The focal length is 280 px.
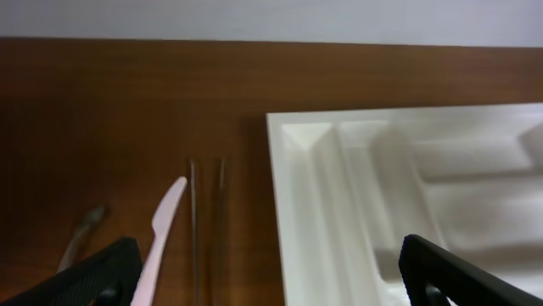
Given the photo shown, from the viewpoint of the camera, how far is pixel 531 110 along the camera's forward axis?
15.55 inches

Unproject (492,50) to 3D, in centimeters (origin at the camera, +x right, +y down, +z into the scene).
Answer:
(44.3, -20.7, 54.7)

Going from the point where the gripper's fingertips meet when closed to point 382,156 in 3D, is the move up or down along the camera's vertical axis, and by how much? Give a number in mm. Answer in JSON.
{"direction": "up", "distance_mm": 29}

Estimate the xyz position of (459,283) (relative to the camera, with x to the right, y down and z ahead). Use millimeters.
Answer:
(46, 32, 67)

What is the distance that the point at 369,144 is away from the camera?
0.401 meters

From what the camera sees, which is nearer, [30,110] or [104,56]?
[30,110]

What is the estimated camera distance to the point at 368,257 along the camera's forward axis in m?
0.283

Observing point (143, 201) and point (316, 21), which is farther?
point (316, 21)

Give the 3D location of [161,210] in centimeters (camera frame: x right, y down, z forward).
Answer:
(-13.8, 7.0, 34.2)

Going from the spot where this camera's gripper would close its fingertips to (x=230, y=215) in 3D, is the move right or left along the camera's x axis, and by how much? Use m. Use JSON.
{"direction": "left", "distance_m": 0.051}

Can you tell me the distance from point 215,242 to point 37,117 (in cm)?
33.7

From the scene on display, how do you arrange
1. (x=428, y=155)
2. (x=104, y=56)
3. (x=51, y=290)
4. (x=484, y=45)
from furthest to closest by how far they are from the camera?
(x=484, y=45)
(x=104, y=56)
(x=428, y=155)
(x=51, y=290)

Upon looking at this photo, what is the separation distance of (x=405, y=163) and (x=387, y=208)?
0.206ft

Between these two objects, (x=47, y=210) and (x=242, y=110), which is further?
(x=242, y=110)

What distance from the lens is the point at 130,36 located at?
1.666ft

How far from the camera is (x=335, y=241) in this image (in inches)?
13.15

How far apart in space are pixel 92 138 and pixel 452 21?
0.643 m

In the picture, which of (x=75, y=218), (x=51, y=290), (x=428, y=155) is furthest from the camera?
(x=428, y=155)

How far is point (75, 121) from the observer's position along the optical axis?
0.410m

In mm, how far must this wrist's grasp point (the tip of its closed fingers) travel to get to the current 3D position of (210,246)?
252

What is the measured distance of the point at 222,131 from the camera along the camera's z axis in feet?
1.353

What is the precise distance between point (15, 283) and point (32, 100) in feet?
0.908

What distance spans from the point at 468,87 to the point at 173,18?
0.539m

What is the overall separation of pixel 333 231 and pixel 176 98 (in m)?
0.311

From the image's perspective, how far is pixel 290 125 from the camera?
1.192 feet

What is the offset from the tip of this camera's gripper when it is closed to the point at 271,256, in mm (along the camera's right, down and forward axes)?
(1, 86, 227)

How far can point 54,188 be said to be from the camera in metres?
0.353
